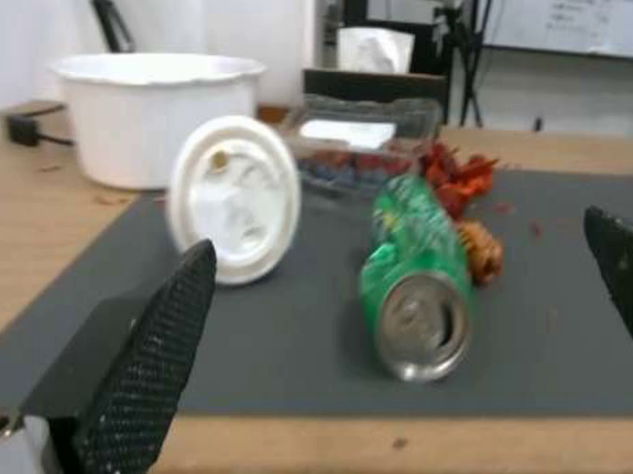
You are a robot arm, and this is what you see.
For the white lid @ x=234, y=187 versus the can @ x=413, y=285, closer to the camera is the can.
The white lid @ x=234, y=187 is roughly 90 millimetres across.
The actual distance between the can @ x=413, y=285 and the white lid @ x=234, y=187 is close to 140 millimetres.
